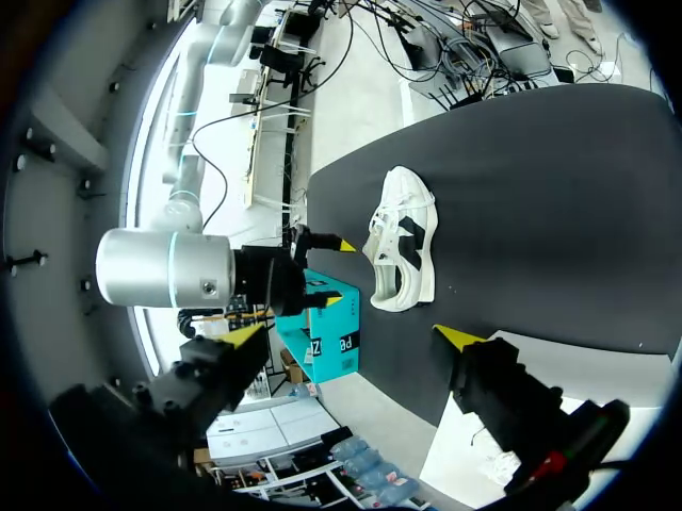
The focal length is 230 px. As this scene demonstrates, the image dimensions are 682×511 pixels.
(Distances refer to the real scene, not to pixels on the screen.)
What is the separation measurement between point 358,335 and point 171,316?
327.4cm

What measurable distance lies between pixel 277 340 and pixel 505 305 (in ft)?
12.154

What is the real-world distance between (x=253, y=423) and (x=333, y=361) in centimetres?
297.8

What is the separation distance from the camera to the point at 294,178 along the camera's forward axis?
10.617 ft

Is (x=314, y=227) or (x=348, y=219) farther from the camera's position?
(x=314, y=227)

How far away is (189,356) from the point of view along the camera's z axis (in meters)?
0.061

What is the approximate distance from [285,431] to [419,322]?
121.22 inches

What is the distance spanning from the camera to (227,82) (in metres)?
2.544

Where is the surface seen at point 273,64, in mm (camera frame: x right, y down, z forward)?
(-1000, -2557, 2167)

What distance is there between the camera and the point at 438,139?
0.384 metres

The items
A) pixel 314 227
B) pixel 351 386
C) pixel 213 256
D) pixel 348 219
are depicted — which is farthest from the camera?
pixel 351 386

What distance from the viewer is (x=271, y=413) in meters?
2.540

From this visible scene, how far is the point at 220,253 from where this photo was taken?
230 mm

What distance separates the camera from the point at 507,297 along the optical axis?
11.34 inches

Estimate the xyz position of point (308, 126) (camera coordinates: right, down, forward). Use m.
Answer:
(-0.533, -1.761, 2.806)

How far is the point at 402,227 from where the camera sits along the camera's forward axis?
1.314ft

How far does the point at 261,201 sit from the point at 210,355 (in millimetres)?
3397

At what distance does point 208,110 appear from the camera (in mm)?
2487

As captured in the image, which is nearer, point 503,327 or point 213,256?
point 213,256

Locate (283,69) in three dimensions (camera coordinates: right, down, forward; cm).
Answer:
(-87.7, -255.2, 231.5)

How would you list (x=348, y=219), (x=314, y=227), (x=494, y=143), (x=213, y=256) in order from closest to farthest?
(x=213, y=256), (x=494, y=143), (x=348, y=219), (x=314, y=227)

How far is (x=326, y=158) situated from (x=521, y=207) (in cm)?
239.3

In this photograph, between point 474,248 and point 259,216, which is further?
point 259,216
